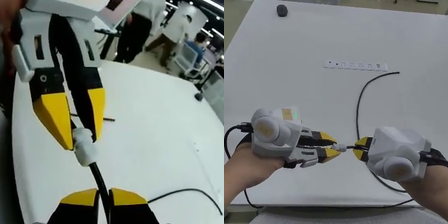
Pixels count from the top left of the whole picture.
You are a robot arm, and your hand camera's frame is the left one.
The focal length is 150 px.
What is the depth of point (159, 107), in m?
0.57
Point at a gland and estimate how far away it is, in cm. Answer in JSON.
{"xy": [83, 146], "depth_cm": 12.4}
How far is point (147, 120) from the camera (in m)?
0.49
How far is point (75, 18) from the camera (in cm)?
13.7
